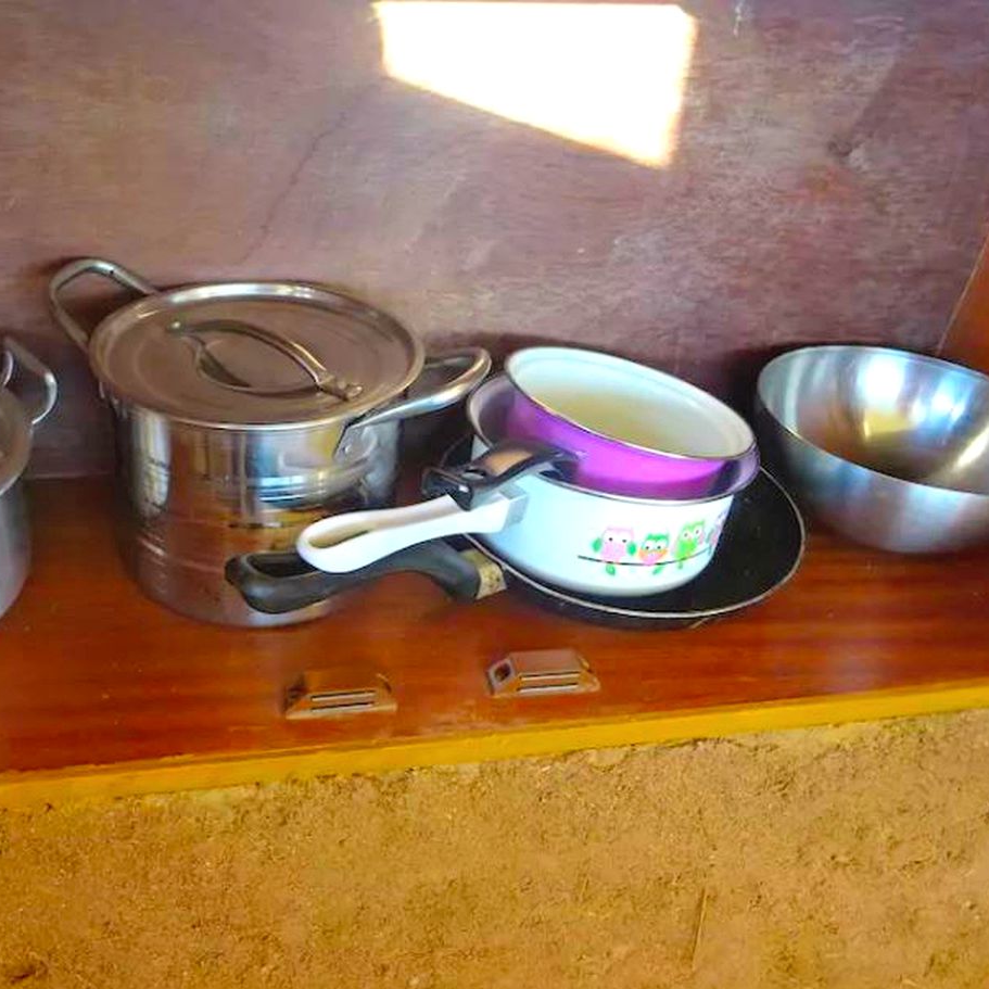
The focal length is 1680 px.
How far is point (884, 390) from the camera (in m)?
1.29
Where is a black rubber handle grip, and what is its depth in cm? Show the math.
Position in the image: (315, 584)
Opposite edges: (229, 581), (477, 567)
Size in the image = √((477 - 229)² + (581 - 567)²) = 248 px
Physical size ≈ 15.5 cm
Distance = focal length × physical size / size in the image = 1680 × 15.5 / 248 = 105.0 cm
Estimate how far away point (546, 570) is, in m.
1.11
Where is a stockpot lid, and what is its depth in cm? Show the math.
Position in the image: (254, 355)
Opposite edges: (89, 353), (421, 358)
Size in the image = √((421 - 89)² + (358 - 353)²) = 332 px
Physical size ≈ 21.6 cm
Distance = focal length × physical size / size in the image = 1680 × 21.6 / 332 = 109.3 cm
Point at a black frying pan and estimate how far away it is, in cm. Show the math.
Position in the image: (485, 573)
Opposite edges: (230, 581), (798, 560)
Size in the image = √((798 - 230)² + (581 - 560)²) = 568 px
Physical size ≈ 37.9 cm
Distance = focal length × physical size / size in the image = 1680 × 37.9 / 568 = 112.1 cm
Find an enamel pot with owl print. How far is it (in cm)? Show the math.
Position in the image: (536, 520)
Opposite edges: (306, 529), (720, 532)
Size in the image = √((720 - 306)² + (532 - 529)²) = 414 px
Physical size ≈ 26.7 cm
Distance = focal length × physical size / size in the image = 1680 × 26.7 / 414 = 108.3 cm
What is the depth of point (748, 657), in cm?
112.2
